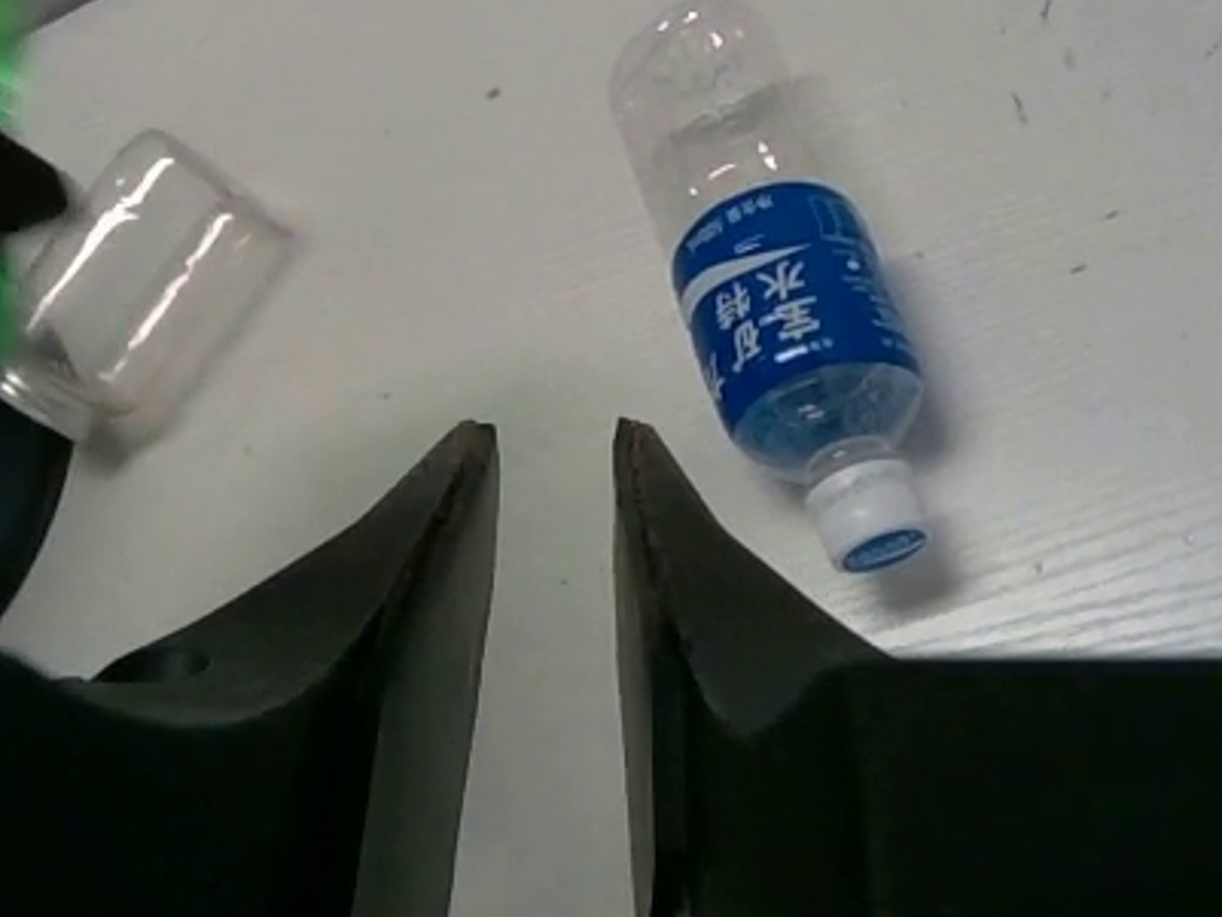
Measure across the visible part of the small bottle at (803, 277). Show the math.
Actual size: about 6.0 cm
Endpoints: (689, 322), (874, 250)
Size in pixels = sqrt((874 - 689)^2 + (322 - 250)^2) = 199 px
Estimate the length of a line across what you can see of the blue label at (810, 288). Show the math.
Actual size: about 6.0 cm
Endpoints: (688, 329), (879, 265)
Size in pixels = sqrt((879 - 688)^2 + (329 - 265)^2) = 201 px
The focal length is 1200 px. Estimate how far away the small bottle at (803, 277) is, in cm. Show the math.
Depth = focal length * actual size / size in pixels = 1200 * 6.0 / 199 = 36.2 cm
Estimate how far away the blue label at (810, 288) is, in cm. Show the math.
Depth = focal length * actual size / size in pixels = 1200 * 6.0 / 201 = 35.8 cm
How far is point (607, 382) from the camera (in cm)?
43.7
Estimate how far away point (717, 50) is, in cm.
45.0
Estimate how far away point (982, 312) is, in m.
0.388
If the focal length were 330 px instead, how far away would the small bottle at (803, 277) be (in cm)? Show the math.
Depth = focal length * actual size / size in pixels = 330 * 6.0 / 199 = 9.9 cm
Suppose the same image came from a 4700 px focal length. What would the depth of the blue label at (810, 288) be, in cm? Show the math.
Depth = focal length * actual size / size in pixels = 4700 * 6.0 / 201 = 140.3 cm
